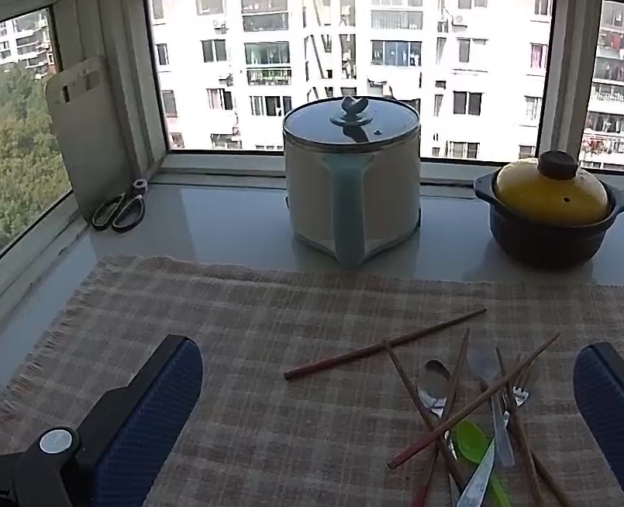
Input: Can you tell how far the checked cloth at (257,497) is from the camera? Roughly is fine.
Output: roughly 34 centimeters
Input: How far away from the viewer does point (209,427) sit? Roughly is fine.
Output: roughly 40 centimeters
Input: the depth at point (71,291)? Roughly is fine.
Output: roughly 57 centimeters
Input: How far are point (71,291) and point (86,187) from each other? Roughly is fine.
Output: roughly 19 centimeters
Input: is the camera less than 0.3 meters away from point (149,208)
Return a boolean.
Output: false
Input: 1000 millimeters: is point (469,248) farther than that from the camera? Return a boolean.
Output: false
